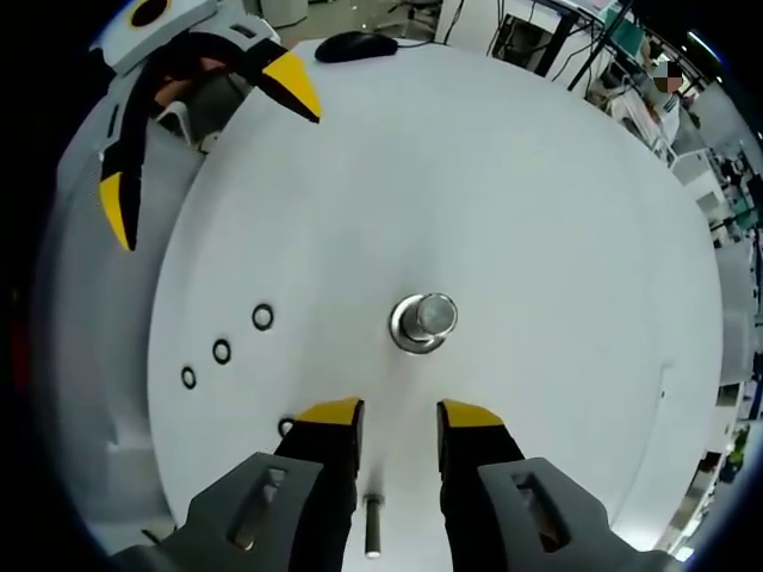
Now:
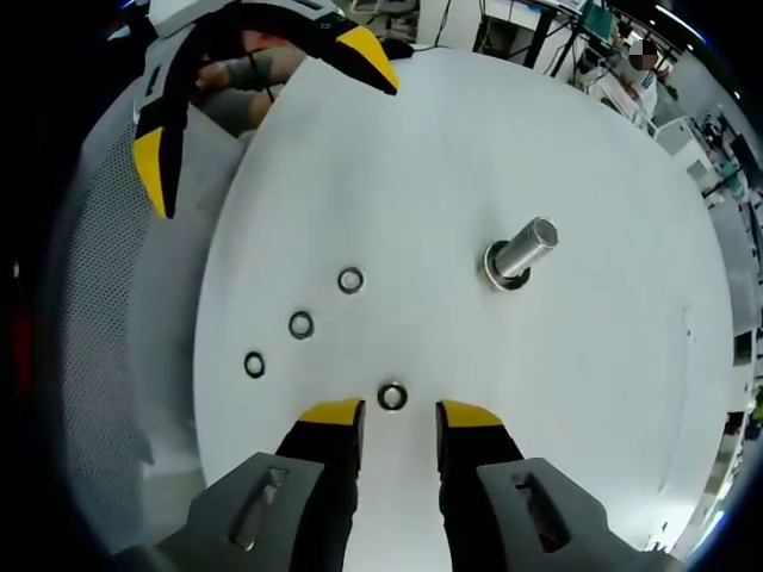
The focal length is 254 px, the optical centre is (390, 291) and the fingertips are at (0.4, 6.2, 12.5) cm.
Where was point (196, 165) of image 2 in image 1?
[158, 176]
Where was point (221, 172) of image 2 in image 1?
[179, 181]
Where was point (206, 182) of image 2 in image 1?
[167, 190]
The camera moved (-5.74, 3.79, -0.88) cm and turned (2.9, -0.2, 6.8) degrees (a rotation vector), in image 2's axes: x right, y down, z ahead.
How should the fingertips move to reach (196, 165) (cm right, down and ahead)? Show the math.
In image 1: (158, 176)
Lens distortion: too large to triangulate
Depth ≈ 15.6 cm
Right of the camera ≈ -17.6 cm
Down from the camera ≈ -11.4 cm
Offset = (right, down, depth) − fingertips = (-17.6, -11.4, 15.6) − (0.4, 6.2, 12.5) = (-18.0, -17.6, 3.1) cm
Is that point where the fingertips would close? no
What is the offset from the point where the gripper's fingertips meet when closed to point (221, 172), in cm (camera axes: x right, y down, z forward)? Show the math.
In image 1: (179, 181)
Lens distortion: noticeable, but triangulation still works here
Corrected for the turn = (179, 181) rotated by (-2.9, 0.2, -6.8) degrees = (174, 221)
Shift in y = 221 − 172 = 49 px
Pixels from centre = 221 − 291 = -70 px
Depth = (focal length × move down − pixels from centre × move ahead) / shift = (254 × 3.79 − (-70) × (-0.88)) / 49 = (962.66 − 61.6) / 49 = 901.06 / 49 = 18.4 cm
Right of the camera ≈ -16.4 cm
Down from the camera ≈ -11.6 cm
Offset = (right, down, depth) − fingertips = (-16.4, -11.6, 18.4) − (0.4, 6.2, 12.5) = (-16.8, -17.8, 5.9) cm
Is that point where the fingertips would close? no
